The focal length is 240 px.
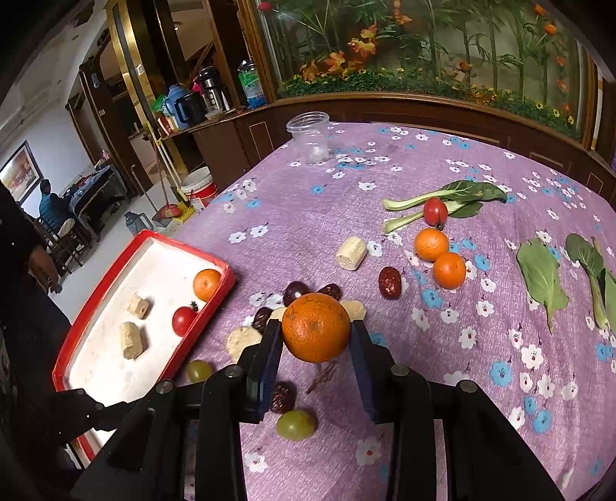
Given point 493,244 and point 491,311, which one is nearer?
point 491,311

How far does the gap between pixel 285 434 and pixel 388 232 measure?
0.225 meters

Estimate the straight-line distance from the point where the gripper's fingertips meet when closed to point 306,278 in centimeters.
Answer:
11.3

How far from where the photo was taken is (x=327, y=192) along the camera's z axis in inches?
13.29

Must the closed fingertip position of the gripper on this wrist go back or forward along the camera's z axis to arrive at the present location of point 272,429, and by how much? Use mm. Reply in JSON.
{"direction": "forward", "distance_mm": 22}

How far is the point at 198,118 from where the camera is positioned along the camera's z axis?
1.213 m

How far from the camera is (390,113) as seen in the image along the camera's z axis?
0.931 m

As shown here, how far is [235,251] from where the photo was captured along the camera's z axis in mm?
295

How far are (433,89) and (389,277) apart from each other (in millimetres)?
1136

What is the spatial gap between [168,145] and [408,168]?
198.8cm

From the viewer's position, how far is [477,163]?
0.339 meters

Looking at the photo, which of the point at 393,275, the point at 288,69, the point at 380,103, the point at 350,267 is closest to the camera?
the point at 393,275

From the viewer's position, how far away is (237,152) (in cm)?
131.2

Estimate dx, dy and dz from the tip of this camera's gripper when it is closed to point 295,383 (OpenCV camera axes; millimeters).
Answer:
(-17, 58, 45)

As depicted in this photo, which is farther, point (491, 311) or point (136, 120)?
point (136, 120)

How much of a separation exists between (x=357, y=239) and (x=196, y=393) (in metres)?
0.198

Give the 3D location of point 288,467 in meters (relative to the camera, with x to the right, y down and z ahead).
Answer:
(-0.020, 0.150, 0.129)

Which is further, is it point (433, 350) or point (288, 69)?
point (288, 69)

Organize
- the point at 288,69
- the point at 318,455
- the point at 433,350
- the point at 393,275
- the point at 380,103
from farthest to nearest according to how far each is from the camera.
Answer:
the point at 288,69 > the point at 380,103 > the point at 393,275 > the point at 433,350 > the point at 318,455

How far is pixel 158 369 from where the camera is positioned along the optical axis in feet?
0.636

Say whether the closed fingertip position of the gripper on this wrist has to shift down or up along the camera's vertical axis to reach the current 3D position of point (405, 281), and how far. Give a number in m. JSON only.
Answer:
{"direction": "up", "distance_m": 0.021}

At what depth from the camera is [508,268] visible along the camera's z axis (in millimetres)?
193

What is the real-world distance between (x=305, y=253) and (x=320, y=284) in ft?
0.152

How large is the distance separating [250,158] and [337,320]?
1483 mm

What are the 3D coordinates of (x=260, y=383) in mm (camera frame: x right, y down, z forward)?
(-19, 41, 74)

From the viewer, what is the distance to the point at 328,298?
0.120 metres

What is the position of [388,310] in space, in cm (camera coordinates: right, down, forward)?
(6.5, 4.0, 20.1)
